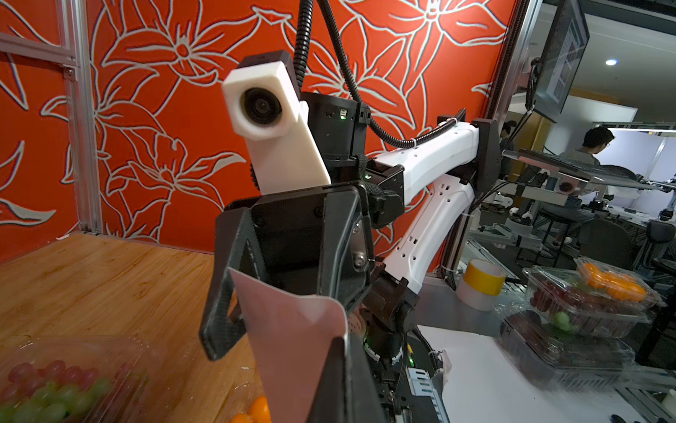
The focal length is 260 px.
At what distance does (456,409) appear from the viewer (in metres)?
0.408

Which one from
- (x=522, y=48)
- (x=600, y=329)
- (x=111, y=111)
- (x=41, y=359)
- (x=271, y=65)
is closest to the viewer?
(x=271, y=65)

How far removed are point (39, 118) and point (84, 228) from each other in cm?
27.9

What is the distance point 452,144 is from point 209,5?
628mm

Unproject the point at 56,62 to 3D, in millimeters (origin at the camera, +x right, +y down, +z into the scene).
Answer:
(-633, -313, 575)

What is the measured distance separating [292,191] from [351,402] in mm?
126

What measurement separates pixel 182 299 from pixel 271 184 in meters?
0.470

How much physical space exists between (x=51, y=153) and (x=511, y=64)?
110.6cm

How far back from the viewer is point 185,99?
2.138ft

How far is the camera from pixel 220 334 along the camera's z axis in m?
0.120

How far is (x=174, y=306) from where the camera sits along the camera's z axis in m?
0.500

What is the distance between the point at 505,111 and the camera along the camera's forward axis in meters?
0.636

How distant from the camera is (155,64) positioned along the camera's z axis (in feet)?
2.053

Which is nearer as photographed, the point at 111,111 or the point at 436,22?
the point at 436,22

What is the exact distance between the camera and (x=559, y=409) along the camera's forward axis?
1.434 ft

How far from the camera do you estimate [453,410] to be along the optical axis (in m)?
0.407

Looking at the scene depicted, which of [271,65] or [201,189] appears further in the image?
[201,189]

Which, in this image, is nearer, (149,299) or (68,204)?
(149,299)

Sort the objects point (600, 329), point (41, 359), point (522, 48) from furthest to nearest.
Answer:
1. point (522, 48)
2. point (600, 329)
3. point (41, 359)

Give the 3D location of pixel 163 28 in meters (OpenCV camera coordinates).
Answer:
(-0.414, -0.407, 0.603)

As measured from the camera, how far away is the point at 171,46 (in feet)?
2.015

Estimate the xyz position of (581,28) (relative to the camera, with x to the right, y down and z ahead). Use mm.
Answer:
(551, -388, 559)

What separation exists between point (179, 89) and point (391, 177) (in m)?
0.632
